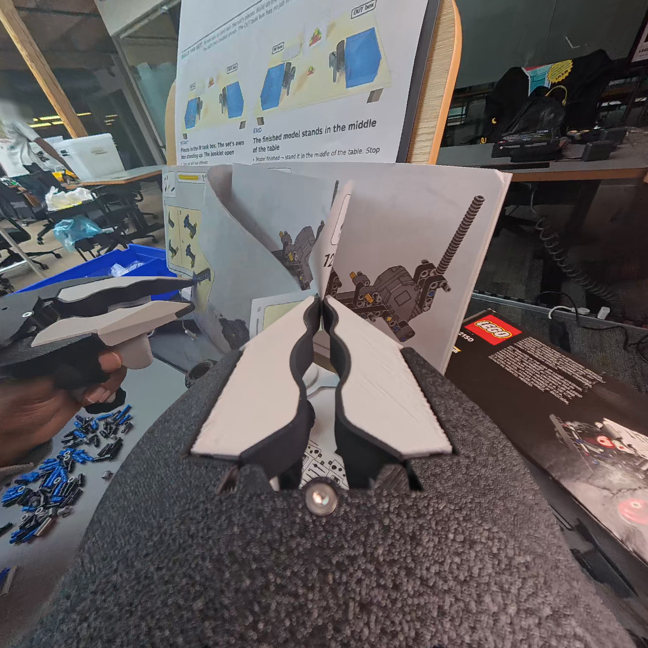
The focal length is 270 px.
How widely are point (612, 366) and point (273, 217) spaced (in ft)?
5.057

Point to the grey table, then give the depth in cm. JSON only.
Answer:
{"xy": [164, 382], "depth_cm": 44.7}

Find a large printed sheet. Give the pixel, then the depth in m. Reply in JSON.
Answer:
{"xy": [301, 80], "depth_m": 0.184}

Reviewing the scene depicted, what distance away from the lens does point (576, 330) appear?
4.198 ft

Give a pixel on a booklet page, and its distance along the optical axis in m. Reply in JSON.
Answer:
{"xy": [329, 231], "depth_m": 0.141}

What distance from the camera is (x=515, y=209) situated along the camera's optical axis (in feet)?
6.628

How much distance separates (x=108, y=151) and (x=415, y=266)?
192.69 inches

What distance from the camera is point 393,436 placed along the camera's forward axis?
68mm

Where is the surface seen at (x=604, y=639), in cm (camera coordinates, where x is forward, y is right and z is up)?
(4.0, 4.1, -4.6)

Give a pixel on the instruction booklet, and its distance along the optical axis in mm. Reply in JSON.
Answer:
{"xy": [413, 252], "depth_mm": 155}

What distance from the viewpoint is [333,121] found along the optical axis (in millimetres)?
172

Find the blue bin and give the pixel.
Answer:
(114,259)

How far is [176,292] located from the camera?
65.7cm

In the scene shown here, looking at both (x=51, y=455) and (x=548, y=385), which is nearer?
(x=548, y=385)

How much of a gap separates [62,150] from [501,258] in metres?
4.901

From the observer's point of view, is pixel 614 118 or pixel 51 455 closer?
pixel 51 455

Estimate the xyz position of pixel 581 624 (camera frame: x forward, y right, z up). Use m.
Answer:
(0.041, 0.038, -0.045)

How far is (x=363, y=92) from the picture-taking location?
15.6cm

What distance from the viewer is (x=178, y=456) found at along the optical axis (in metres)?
0.063

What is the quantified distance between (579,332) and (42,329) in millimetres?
1760

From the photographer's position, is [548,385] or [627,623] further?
[548,385]

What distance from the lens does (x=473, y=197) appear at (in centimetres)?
13.7
